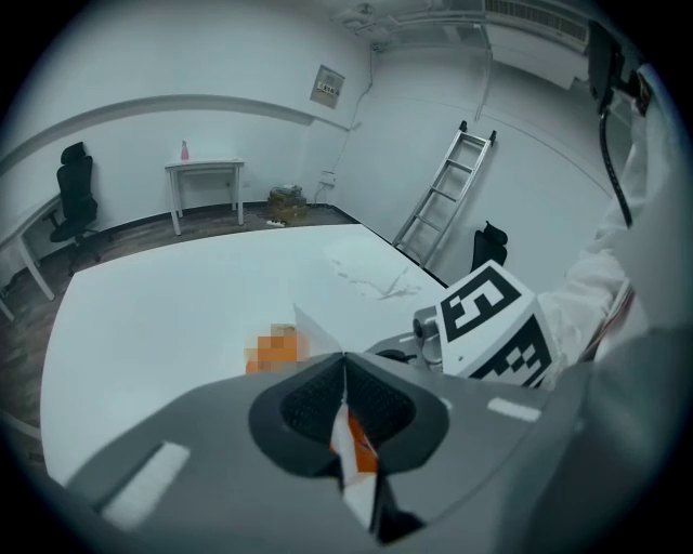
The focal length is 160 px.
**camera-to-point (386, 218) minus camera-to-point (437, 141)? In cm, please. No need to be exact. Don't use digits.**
Seventy-two centimetres

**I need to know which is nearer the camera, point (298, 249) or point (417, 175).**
Point (298, 249)

